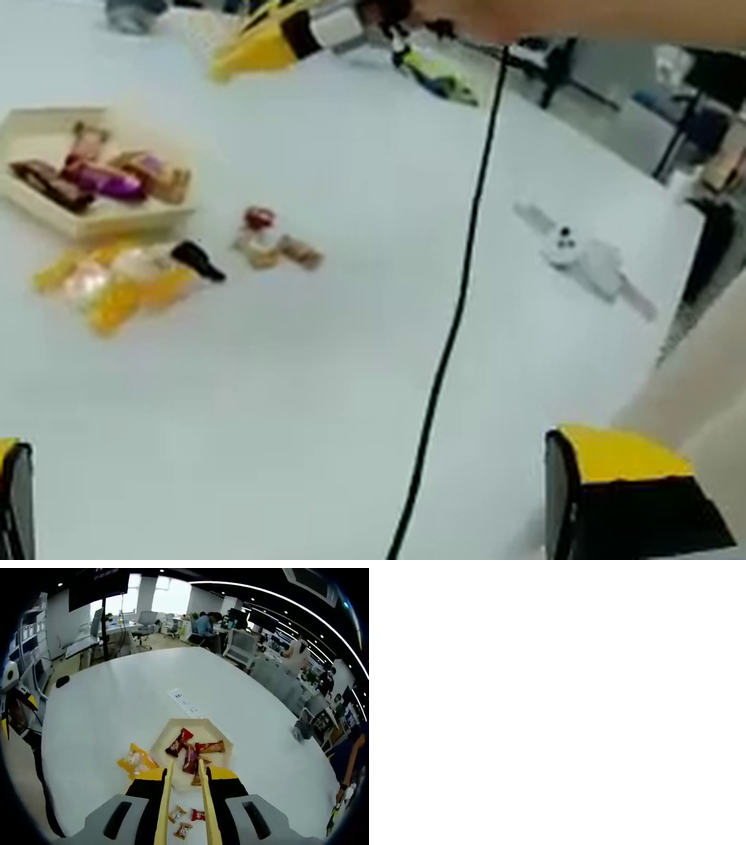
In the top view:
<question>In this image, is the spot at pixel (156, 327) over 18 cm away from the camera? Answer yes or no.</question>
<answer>Yes.</answer>
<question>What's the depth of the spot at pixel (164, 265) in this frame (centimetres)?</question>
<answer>Approximately 42.2 cm.</answer>
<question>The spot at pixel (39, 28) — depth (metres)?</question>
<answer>0.740 m.</answer>
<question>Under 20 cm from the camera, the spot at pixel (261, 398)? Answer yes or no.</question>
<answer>No.</answer>
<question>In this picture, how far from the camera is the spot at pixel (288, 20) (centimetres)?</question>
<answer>Its depth is about 35.2 cm.</answer>
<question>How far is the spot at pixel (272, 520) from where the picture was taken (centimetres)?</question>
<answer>The depth is 30.7 cm.</answer>
